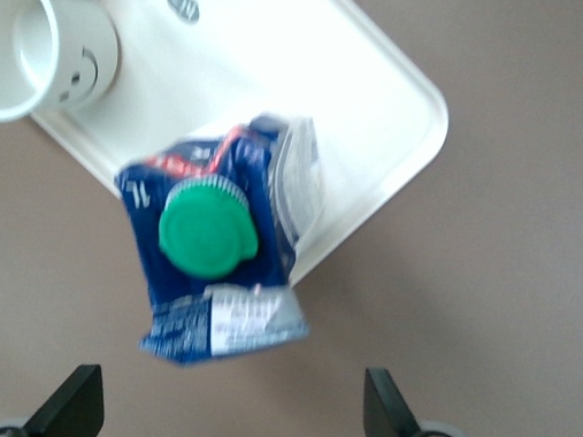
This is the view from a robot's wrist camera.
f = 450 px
If a vertical line swept across the image from right to left, which would it hit last: the green cap at (207, 225) or the white cup?

the white cup

Which side, left or right, should the arm veer to deliberately nudge the white cup?

left

If you pan a magnifier upward starting at the photo's bottom edge, which of the green cap at (207, 225) or the white cup does it pass over first?

the green cap

Suppose the lens is sharp at the distance of the green cap at (207, 225). Is the white cup blurry from being in front of the focus or behind the focus?

behind the focus

First claim: the white cup is not nearer the camera than the green cap at (207, 225). Second claim: the green cap at (207, 225) is not nearer the camera than the white cup. Which is accurate, the first claim or the second claim?

the first claim

